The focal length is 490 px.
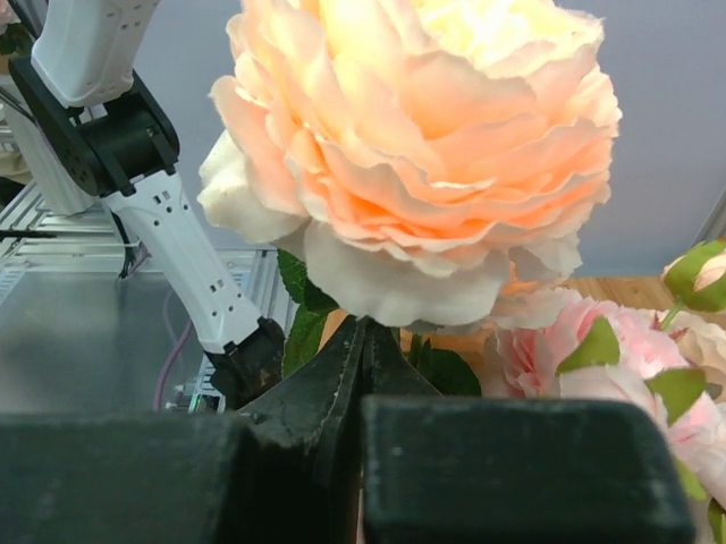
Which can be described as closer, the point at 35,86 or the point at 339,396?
the point at 339,396

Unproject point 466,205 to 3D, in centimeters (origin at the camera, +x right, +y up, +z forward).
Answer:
(1.6, 1.0, 7.3)

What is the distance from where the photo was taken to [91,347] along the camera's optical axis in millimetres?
727

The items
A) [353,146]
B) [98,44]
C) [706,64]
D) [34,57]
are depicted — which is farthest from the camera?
[706,64]

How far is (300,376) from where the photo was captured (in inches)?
3.82

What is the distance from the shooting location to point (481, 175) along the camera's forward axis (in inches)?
2.96

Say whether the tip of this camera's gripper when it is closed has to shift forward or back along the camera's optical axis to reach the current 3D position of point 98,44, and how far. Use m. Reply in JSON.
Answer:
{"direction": "forward", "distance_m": 0.216}

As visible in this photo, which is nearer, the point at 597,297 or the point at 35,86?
the point at 35,86

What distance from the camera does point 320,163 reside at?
7.8 cm

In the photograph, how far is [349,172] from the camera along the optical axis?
0.07 meters

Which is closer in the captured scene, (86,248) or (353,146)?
(353,146)

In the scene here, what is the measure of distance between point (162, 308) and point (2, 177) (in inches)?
38.89

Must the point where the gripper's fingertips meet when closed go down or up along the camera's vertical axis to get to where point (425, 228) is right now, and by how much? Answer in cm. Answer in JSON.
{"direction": "up", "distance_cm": 2.4}

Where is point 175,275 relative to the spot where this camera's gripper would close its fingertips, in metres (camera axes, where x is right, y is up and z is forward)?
(-0.192, 0.013, 0.356)

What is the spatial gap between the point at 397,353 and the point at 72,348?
756 mm

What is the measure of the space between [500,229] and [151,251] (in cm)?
48.4

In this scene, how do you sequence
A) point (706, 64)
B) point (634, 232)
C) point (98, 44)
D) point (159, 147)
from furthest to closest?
1. point (634, 232)
2. point (706, 64)
3. point (159, 147)
4. point (98, 44)

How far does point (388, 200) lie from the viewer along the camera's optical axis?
0.07 meters

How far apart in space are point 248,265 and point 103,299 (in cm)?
23.3

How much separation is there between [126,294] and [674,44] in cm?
89.2

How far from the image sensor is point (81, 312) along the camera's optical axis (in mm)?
779

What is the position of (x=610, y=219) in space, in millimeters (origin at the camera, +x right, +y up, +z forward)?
(433, 92, 824)

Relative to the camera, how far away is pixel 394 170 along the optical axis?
7.1cm

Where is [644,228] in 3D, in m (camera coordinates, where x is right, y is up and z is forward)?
(0.502, 0.078, 0.835)

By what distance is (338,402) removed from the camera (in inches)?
3.27

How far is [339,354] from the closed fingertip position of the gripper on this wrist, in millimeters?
40

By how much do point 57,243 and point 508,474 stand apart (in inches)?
40.69
